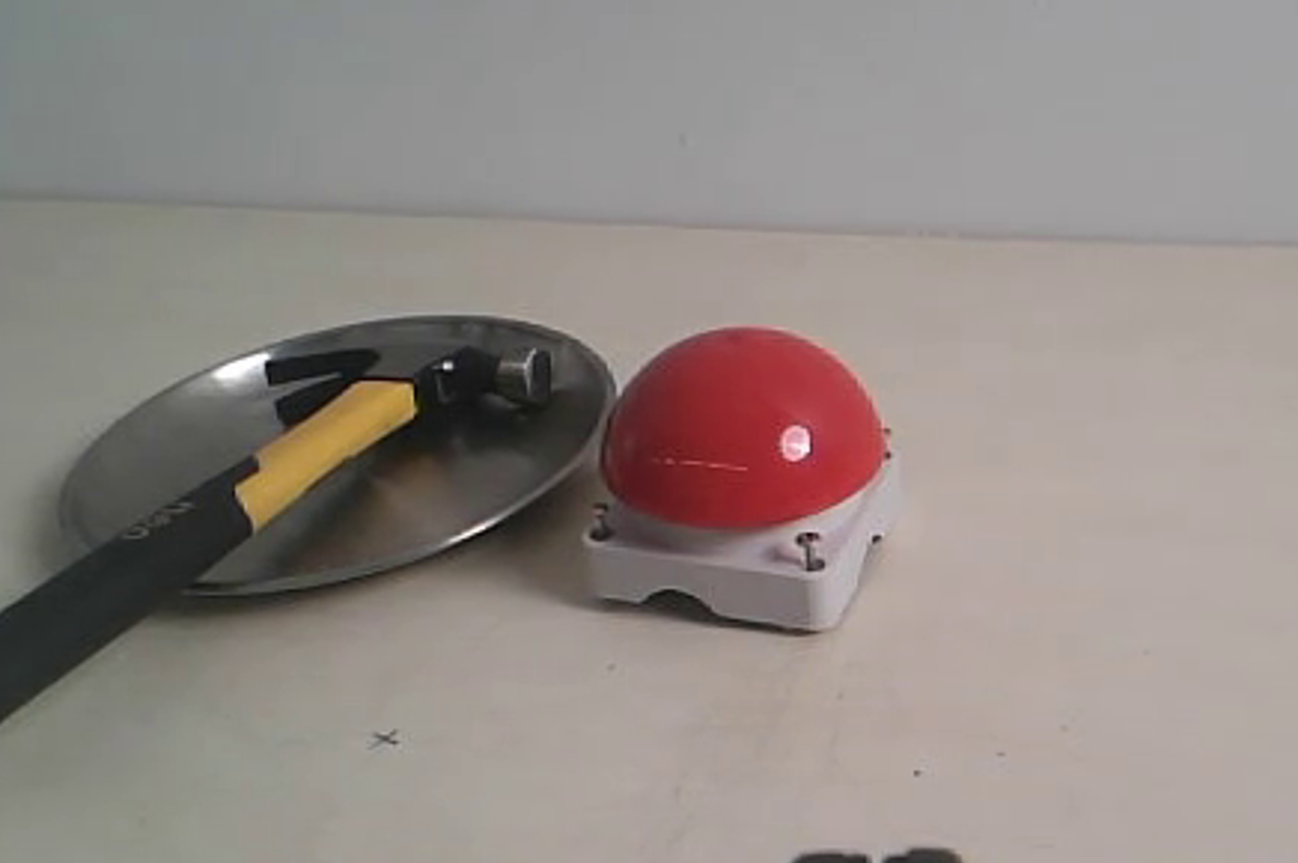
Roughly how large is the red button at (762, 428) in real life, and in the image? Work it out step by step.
Actual size ≈ 8.3 cm
Opposite edges: (611, 428), (879, 428)
Size in pixels = 879 - 611 = 268 px
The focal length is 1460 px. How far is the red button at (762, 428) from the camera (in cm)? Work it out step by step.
Depth = focal length · actual size / size in pixels = 1460 · 8.3 / 268 = 45.2 cm
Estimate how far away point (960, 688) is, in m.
0.417
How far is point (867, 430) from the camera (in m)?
0.461
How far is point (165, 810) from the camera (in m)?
0.404
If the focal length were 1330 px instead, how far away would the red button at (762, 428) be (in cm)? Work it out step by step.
Depth = focal length · actual size / size in pixels = 1330 · 8.3 / 268 = 41.2 cm
